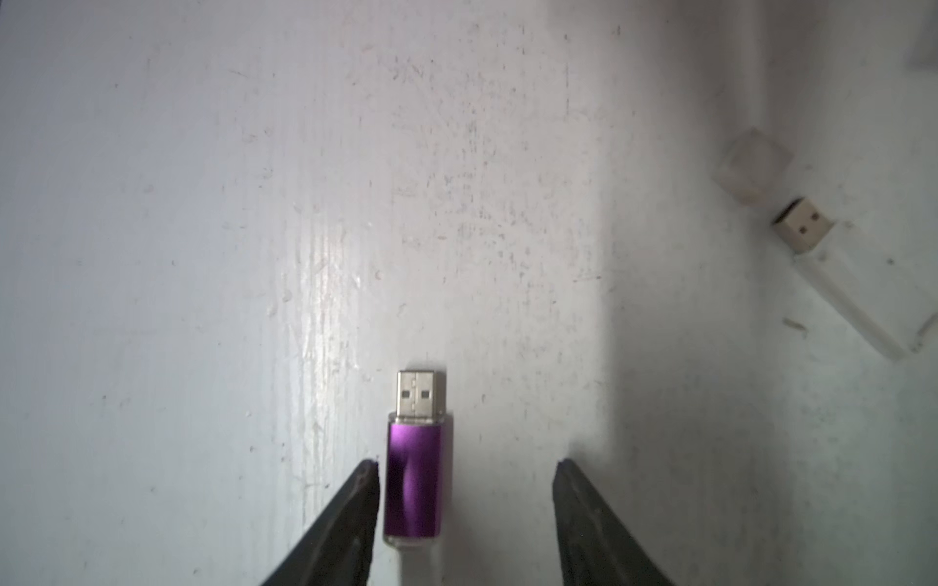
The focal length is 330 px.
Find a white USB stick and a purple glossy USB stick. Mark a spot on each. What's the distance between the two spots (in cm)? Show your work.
White USB stick: at (837, 283), depth ≈ 10.4 cm
Purple glossy USB stick: at (411, 487), depth ≈ 9.9 cm
Offset in the image plane ≈ 14.5 cm
Depth offset = 10.4 - 9.9 = 0.5 cm
Distance = sqrt(offset in the image plane^2 + depth offset^2) = sqrt(14.5^2 + 0.5^2) = 14.5 cm
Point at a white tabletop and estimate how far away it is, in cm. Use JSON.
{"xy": [203, 203], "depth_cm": 11.4}
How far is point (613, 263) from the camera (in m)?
0.111
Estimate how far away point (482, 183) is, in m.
0.114
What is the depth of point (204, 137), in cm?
11.7
